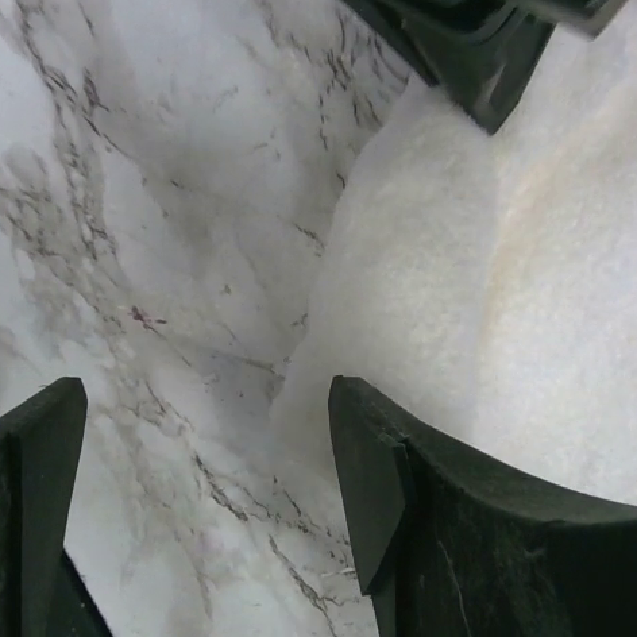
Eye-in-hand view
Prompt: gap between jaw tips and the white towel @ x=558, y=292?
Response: 0.124 m

